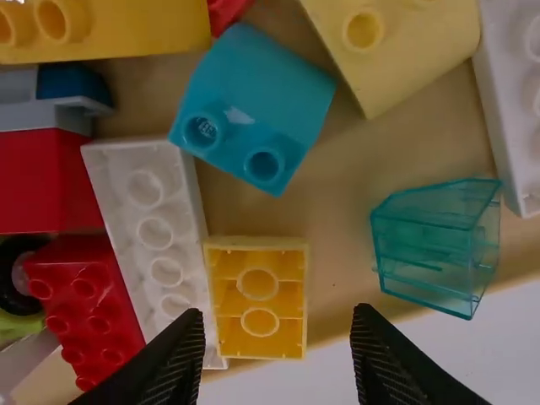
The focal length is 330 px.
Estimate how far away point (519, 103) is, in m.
0.09
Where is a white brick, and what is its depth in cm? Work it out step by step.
Location: (156, 229)
Edge pixels: (120, 269), (202, 241)
Size in pixels = √((202 - 120)² + (269 - 241)²) = 87 px
Real size ≈ 3.1 cm
Depth = focal length × real size / size in pixels = 330 × 3.1 / 87 = 11.8 cm
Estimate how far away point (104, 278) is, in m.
0.11
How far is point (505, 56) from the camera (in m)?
0.08
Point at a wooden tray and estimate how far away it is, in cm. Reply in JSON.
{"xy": [337, 245], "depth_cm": 12.2}
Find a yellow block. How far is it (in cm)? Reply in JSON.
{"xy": [257, 299], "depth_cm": 11.2}
